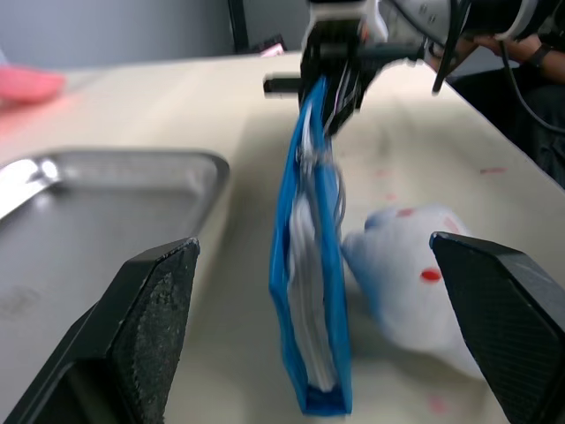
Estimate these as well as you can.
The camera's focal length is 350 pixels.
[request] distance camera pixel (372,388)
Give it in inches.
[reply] 5.8 inches
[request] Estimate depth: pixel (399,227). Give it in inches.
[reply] 6.1 inches
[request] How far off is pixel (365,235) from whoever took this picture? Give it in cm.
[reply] 16.1 centimeters
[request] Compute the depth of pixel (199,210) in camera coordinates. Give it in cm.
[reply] 25.8 centimeters
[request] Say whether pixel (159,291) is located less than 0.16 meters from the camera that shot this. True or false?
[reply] true
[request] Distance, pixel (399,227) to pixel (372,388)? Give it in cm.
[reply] 7.0 centimeters
